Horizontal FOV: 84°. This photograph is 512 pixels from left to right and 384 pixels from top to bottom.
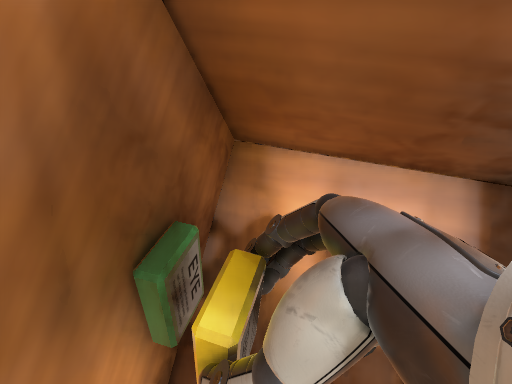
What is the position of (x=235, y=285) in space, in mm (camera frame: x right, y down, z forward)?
(-9, 43, 130)

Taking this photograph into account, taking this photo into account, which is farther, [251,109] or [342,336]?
[251,109]

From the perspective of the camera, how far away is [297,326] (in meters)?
0.074

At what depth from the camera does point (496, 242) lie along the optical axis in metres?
0.239

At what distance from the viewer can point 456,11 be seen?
0.113 metres

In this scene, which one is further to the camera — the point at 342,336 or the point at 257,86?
the point at 257,86

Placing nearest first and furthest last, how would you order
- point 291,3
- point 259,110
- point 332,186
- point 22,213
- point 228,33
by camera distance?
point 22,213
point 291,3
point 228,33
point 259,110
point 332,186

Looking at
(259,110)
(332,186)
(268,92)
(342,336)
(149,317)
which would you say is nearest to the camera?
(342,336)

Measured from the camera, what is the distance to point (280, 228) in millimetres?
142

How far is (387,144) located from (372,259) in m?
0.188

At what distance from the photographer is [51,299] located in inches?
4.36

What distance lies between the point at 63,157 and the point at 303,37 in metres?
0.122

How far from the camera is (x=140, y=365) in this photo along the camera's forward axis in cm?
19.2

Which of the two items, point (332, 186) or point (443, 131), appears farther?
point (332, 186)

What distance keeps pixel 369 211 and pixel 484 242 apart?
223 millimetres

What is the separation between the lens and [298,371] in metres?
0.075

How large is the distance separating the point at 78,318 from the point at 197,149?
129mm

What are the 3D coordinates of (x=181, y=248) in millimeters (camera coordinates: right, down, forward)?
(-46, 35, 175)

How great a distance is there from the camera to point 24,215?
9.4cm

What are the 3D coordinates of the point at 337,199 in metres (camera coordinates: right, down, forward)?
(0.031, 0.003, 0.108)

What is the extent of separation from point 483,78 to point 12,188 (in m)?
0.205

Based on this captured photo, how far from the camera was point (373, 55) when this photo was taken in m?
0.145

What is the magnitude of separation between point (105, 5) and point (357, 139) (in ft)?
0.632
